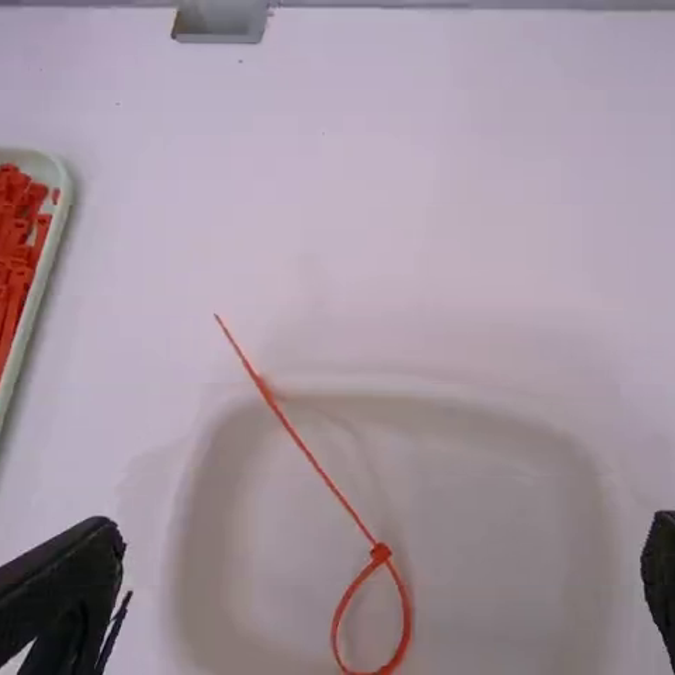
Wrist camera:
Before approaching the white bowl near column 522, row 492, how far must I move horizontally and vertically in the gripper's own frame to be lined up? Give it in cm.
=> right by 6.4 cm and down by 10.3 cm
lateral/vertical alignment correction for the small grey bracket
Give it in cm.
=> left by 11.4 cm and up by 10.8 cm
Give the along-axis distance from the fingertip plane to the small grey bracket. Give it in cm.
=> 36.2 cm
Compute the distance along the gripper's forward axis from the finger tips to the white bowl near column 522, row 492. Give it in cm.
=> 13.2 cm
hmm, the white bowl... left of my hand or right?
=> right
